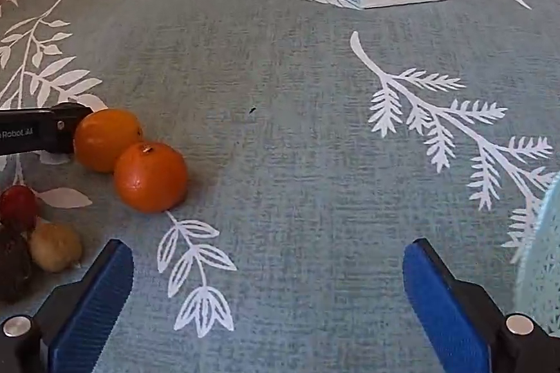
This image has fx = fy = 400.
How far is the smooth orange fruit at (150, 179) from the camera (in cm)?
20.9
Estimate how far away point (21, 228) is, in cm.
19.8
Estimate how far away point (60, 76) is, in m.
0.313
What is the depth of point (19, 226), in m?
0.197
